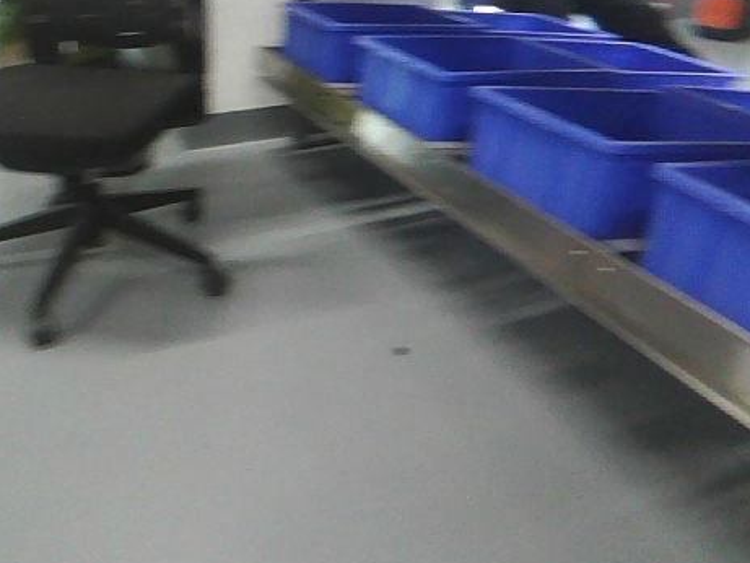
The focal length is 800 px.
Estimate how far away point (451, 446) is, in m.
1.380
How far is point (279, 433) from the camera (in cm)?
141.0
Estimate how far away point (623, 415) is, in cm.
142.2
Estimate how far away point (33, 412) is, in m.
1.496
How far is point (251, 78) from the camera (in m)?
2.600
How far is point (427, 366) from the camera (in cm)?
157.9
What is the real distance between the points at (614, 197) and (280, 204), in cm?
114.6
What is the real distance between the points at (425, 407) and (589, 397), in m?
0.298
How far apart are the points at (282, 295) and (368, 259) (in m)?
0.264
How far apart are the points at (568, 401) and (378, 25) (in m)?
1.325
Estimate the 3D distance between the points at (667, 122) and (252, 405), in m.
1.012
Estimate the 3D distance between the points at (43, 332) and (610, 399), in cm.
114.2
